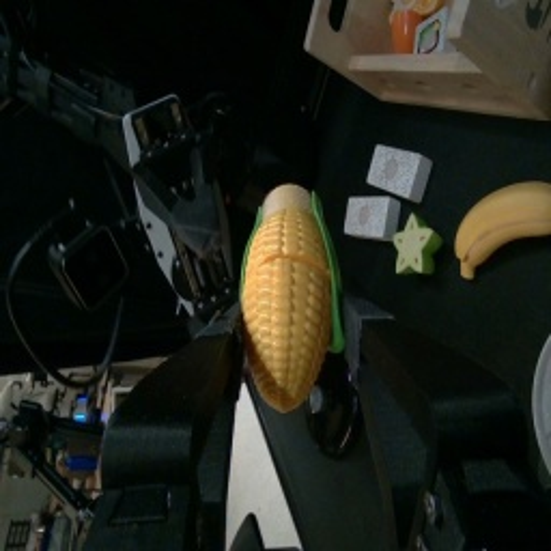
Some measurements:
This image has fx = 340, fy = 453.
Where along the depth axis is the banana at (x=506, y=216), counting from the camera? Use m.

Roughly 0.267 metres

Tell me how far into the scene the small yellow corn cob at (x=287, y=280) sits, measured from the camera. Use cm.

Roughly 12.9 centimetres

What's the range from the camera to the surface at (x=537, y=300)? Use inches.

Roughly 10.4 inches

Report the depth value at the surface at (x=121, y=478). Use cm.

Roughly 7.0 centimetres

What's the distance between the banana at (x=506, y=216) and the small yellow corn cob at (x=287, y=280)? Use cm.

Roughly 22.9 centimetres

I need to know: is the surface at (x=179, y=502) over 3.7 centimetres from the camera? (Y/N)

Y

